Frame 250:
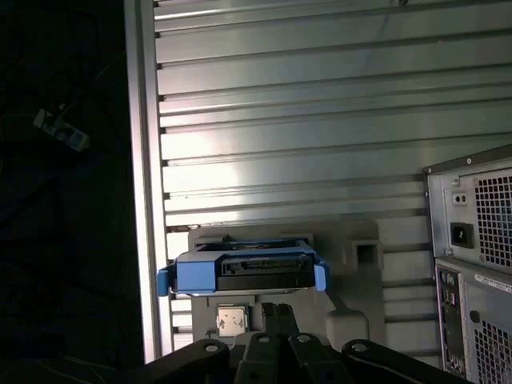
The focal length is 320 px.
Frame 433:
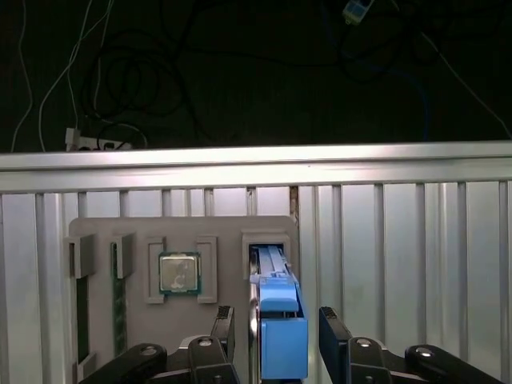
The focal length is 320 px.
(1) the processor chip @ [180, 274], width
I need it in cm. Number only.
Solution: 3.5
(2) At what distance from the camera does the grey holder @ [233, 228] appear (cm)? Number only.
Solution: 29.0
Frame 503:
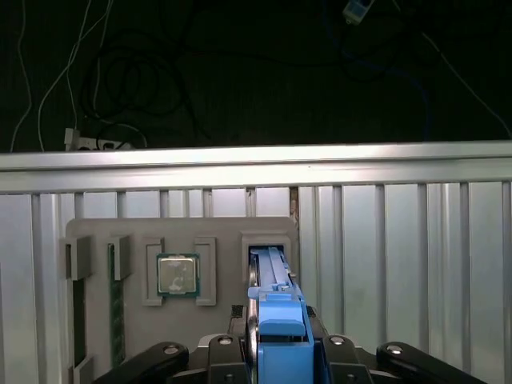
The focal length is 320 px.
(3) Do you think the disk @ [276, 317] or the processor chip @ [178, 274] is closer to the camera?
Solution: disk
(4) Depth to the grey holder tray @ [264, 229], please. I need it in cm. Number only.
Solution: 28.4
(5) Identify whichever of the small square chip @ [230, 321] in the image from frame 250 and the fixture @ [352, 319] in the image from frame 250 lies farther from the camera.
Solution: small square chip
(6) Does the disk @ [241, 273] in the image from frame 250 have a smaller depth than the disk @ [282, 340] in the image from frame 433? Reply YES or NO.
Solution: NO
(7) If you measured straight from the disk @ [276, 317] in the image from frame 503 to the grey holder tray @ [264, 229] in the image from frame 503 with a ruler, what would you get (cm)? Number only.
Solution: 16.3
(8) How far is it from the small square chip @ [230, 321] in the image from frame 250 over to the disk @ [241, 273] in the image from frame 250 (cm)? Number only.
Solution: 16.0
